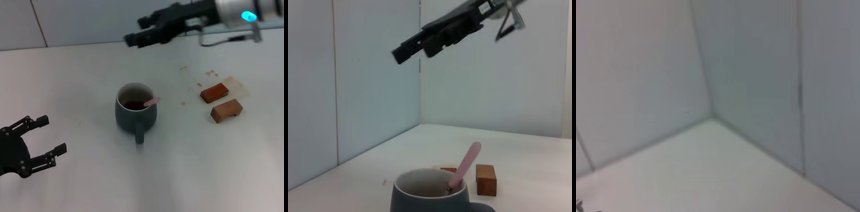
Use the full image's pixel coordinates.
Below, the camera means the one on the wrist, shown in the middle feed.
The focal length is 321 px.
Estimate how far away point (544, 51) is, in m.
0.906
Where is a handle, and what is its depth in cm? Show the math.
Location: (465, 165)
Opposite edges: (449, 191), (478, 142)
Span in the image = √((478 − 449)² + (191 − 142)²) = 57 px
Real span ≈ 6.7 cm
Depth = focal length × real span / span in the image = 321 × 6.7 / 57 = 37.7 cm
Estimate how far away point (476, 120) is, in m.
1.008
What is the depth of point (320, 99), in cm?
63.6
